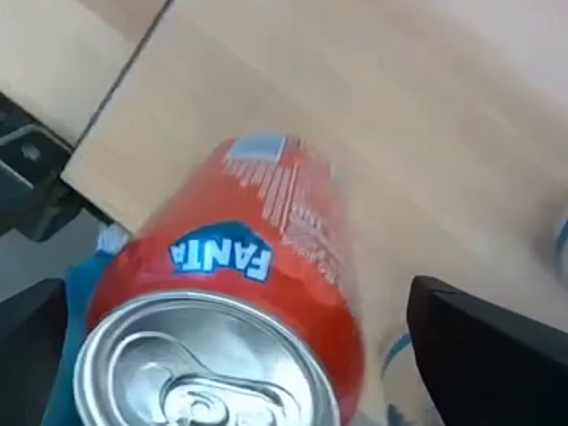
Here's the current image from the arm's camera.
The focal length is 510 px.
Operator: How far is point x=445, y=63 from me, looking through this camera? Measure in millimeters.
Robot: 196 millimeters
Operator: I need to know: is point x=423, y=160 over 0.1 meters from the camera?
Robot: yep
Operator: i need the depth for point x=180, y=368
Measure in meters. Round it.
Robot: 0.11 meters
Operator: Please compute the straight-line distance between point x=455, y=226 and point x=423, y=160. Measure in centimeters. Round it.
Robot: 3 centimeters
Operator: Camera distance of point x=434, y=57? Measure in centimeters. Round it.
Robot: 20 centimeters
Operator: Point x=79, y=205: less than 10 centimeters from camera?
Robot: nope
